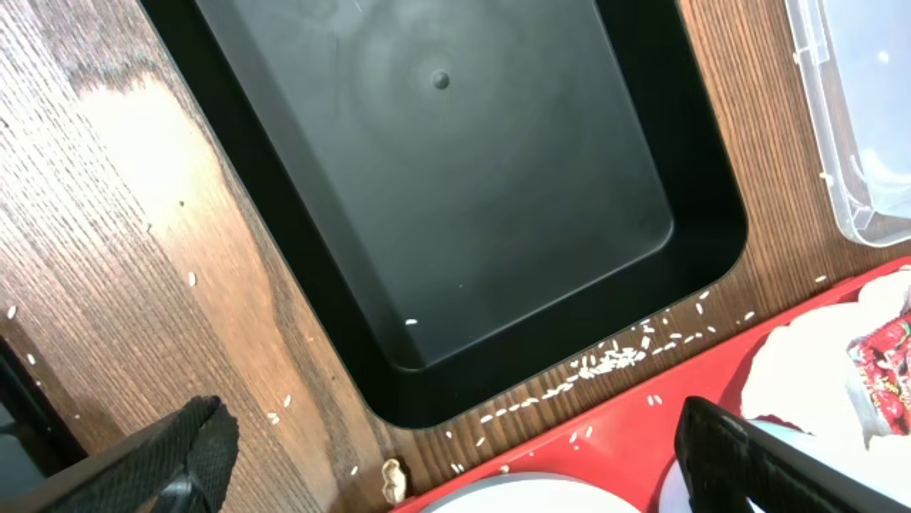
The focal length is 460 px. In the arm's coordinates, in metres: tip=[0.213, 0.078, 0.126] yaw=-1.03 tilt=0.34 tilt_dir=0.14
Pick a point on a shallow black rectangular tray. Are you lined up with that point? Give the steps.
Shallow black rectangular tray: pixel (426, 185)
Where the gripper would land: (415, 286)
Offset right in the image ≈ 0.006 m
Offset up in the image ≈ 0.049 m
Image right, in the arm's axes = (cos(yaw), sin(yaw)) = (cos(-1.03), sin(-1.03)) = (0.515, -0.857)
Image up, in the arm's axes = (-sin(yaw), cos(yaw)) = (0.857, 0.515)
Move = offset right × image right + offset up × image up = 0.006 × (0.515, -0.857) + 0.049 × (0.857, 0.515) = (0.045, 0.020) m
Target = tip + move = (0.213, 0.078) + (0.045, 0.020) = (0.258, 0.098) m
Distance to move = √(0.045² + 0.020²) = 0.049 m
Lined up (within 0.02 m)? 0.049 ≥ 0.02, so no
